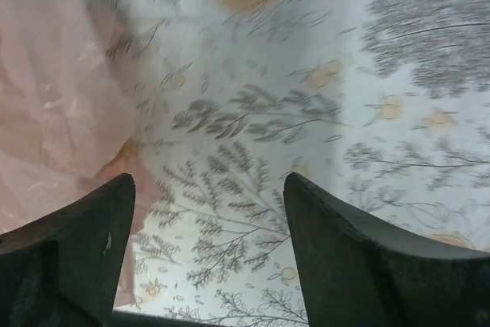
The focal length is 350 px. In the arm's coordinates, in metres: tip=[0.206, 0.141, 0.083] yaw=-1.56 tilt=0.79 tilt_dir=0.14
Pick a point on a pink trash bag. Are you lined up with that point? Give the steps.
Pink trash bag: at (3, 116)
Where the gripper would land, going straight down: (226, 155)
Gap right in the image ≈ -0.153 m
Gap up in the image ≈ 0.026 m
Image right, in the arm's axes = (cos(yaw), sin(yaw)) = (cos(-1.56), sin(-1.56)) = (0.011, -1.000)
Image up, in the arm's axes = (-sin(yaw), cos(yaw)) = (1.000, 0.011)
Move = gap right × image right + gap up × image up = -0.153 × (0.011, -1.000) + 0.026 × (1.000, 0.011) = (0.024, 0.153) m
Goal = tip + move = (0.206, 0.141) + (0.024, 0.153) = (0.230, 0.294) m
Length of the move = √(0.024² + 0.153²) = 0.155 m
Lined up (within 0.02 m)? 0.155 ≥ 0.02, so no
